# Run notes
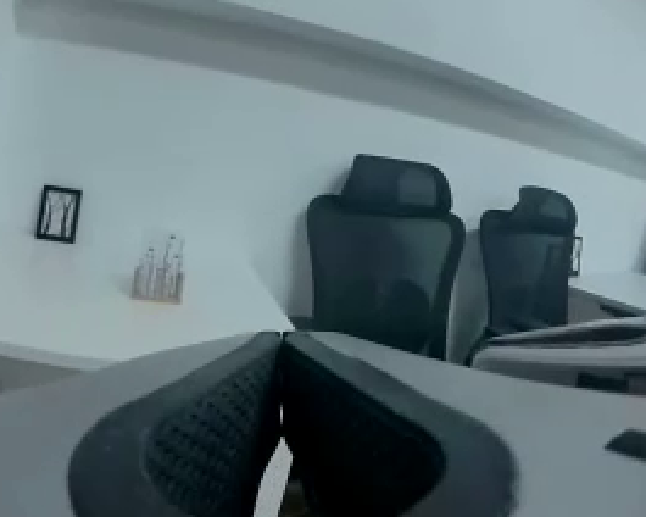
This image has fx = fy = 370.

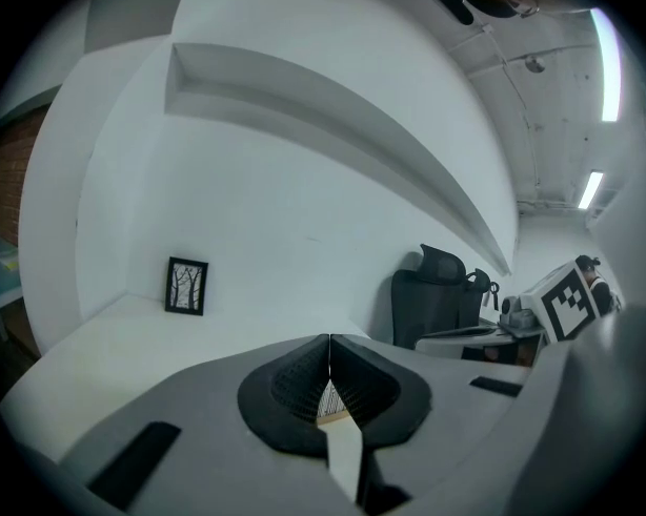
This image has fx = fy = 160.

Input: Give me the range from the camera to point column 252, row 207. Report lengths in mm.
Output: approximately 425 millimeters
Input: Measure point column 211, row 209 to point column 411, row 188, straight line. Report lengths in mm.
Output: approximately 806 millimeters
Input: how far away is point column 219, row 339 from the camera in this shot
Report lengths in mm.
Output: approximately 430 millimeters
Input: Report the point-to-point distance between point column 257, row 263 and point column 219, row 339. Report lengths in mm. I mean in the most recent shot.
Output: approximately 280 millimeters
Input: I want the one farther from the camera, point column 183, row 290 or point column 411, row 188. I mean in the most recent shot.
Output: point column 411, row 188
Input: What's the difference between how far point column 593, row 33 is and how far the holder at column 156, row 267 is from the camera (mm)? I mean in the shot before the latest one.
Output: approximately 606 millimeters
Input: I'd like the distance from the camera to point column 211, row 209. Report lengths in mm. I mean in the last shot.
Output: approximately 380 millimeters
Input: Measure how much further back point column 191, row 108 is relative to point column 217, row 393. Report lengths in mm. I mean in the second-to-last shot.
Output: approximately 852 millimeters
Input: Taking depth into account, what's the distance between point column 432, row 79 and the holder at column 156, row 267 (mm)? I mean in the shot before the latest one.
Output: approximately 1109 millimeters
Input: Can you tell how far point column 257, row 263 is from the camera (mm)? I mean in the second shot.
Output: approximately 455 millimeters
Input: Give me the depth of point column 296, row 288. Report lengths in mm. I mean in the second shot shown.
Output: approximately 515 millimeters
